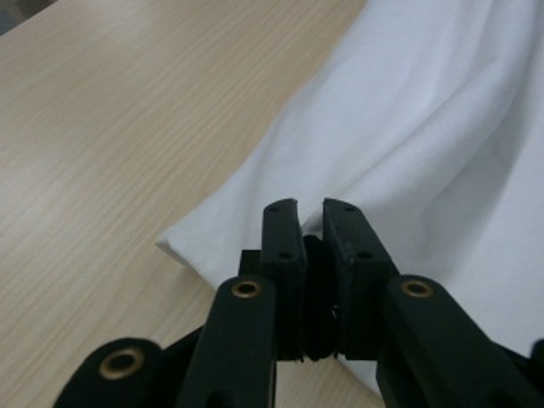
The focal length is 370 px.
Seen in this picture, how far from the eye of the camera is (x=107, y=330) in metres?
0.182

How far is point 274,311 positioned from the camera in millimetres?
65

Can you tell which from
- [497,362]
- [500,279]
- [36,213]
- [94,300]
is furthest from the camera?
[36,213]

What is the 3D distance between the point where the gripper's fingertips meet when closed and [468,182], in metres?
0.114

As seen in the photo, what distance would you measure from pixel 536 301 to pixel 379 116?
107 mm

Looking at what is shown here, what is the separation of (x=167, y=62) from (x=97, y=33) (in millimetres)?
108

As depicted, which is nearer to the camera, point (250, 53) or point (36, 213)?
point (36, 213)

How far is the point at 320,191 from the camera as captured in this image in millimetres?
157

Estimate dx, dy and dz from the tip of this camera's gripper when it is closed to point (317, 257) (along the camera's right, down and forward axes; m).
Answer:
(0.000, 0.006, -0.019)

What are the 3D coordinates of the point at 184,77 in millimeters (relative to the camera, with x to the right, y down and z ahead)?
(-69, -100, 294)

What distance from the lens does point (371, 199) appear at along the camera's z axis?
0.138 m

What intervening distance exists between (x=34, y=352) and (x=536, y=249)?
246 millimetres

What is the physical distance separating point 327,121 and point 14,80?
309mm

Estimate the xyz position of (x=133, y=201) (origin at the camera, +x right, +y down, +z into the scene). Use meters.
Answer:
(-0.084, -0.002, 0.227)

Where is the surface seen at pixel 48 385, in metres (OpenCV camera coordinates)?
(-0.103, 0.084, 0.171)

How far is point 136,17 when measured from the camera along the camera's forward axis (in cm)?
36.7

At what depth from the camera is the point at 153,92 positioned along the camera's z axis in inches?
11.33

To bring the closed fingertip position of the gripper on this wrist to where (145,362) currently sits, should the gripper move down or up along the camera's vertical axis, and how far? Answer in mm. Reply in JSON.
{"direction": "down", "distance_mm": 17}

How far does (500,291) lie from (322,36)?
0.228 meters

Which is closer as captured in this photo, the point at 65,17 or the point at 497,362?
the point at 497,362

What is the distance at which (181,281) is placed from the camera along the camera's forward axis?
0.191 metres

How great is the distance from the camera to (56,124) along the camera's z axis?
28.4 cm

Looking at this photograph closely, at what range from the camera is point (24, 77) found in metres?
0.334

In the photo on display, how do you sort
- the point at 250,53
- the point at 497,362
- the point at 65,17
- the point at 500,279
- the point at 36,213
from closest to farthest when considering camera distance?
the point at 497,362 → the point at 500,279 → the point at 36,213 → the point at 250,53 → the point at 65,17

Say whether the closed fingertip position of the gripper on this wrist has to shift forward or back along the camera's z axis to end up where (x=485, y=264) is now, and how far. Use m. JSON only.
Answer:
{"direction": "forward", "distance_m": 0.055}

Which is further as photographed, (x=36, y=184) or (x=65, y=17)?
(x=65, y=17)

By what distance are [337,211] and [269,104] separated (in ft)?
0.559
